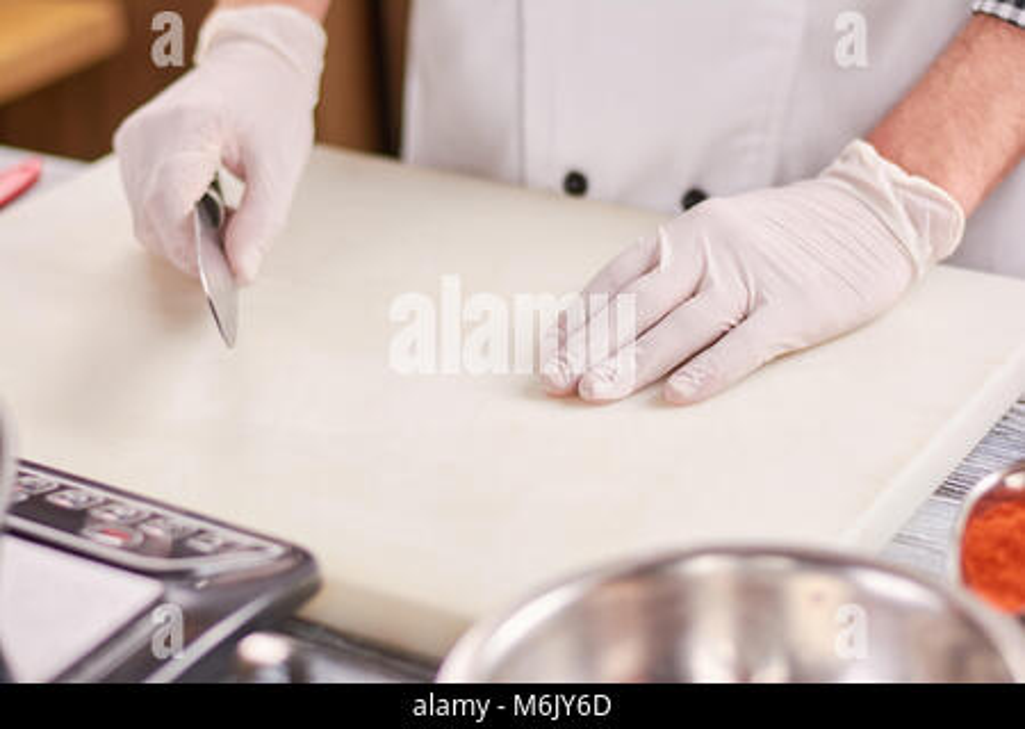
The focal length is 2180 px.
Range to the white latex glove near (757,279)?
100.7 centimeters
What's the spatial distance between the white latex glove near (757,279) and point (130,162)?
32.6 centimeters
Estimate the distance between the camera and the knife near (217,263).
103.2 centimeters
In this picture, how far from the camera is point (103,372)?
101.4 centimeters
